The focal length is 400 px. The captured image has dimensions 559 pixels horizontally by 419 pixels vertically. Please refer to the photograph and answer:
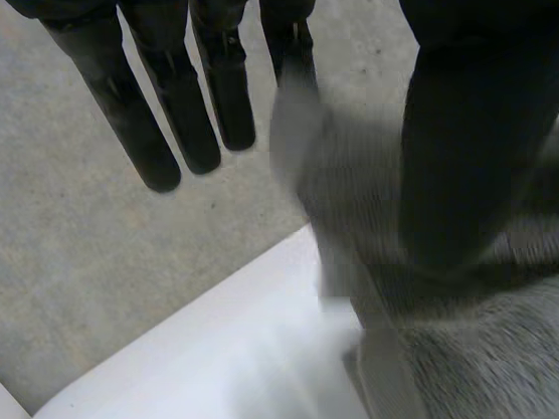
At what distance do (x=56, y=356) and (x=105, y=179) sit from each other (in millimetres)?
252

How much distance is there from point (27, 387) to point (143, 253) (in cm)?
23.4

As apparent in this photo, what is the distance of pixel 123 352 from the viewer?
53.8 cm

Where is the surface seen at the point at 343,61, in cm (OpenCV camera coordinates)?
(9.8, -22.7, 60.9)

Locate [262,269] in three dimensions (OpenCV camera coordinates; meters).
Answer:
(-0.022, 0.083, 0.539)

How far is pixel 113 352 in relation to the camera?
550mm

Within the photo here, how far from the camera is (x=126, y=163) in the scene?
1.783 feet

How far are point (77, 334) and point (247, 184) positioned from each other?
1.033 feet

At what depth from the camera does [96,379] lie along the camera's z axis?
0.501 meters

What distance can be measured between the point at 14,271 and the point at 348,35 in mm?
579

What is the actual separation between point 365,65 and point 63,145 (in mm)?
451

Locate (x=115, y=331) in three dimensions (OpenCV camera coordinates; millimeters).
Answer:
(-231, 171, 552)

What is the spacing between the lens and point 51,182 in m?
0.523

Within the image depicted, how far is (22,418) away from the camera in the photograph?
19.63 inches

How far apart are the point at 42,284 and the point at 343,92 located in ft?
1.669

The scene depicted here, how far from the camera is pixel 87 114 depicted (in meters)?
0.528

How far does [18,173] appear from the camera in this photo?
1.683 ft

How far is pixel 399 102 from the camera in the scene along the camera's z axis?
0.638m
